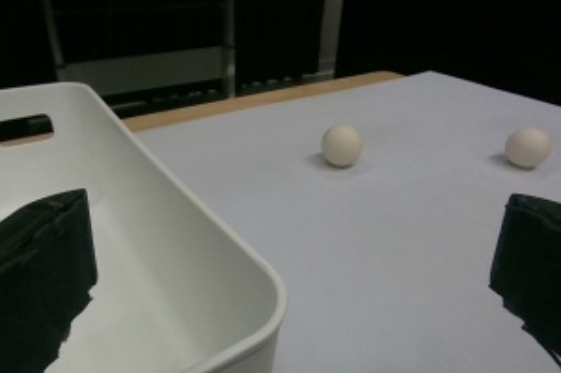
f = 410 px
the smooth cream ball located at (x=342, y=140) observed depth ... 0.387 m
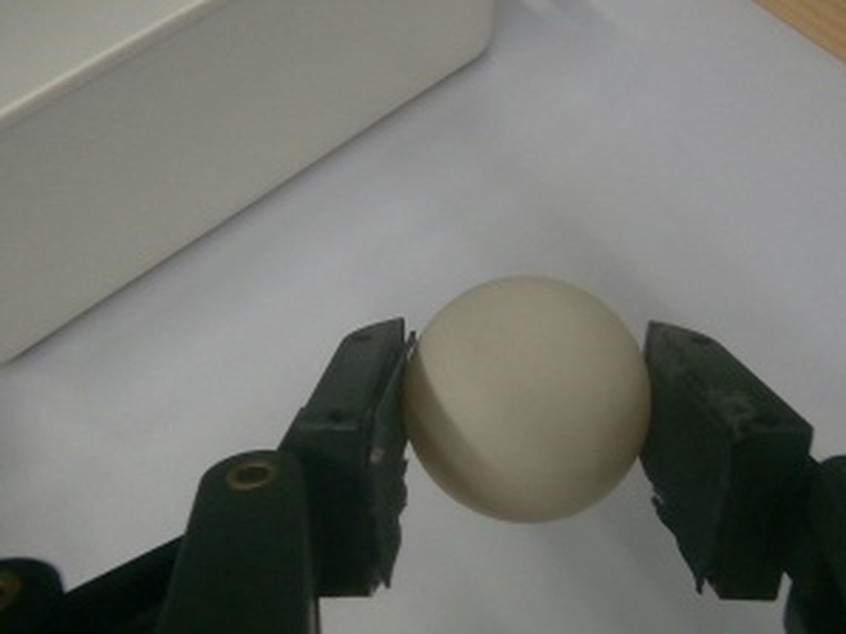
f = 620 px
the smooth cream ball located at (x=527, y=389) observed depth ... 0.090 m
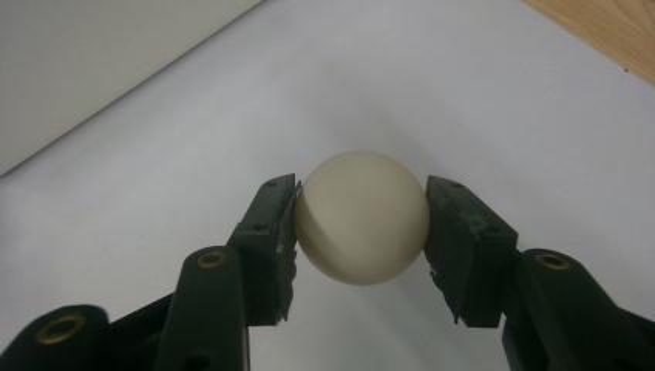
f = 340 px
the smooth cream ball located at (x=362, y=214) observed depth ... 0.091 m
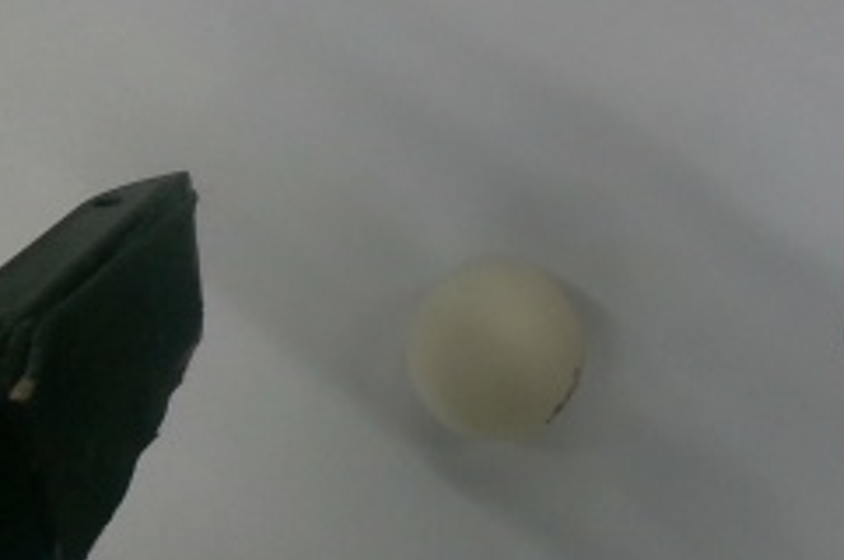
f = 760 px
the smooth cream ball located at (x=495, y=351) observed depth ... 0.158 m
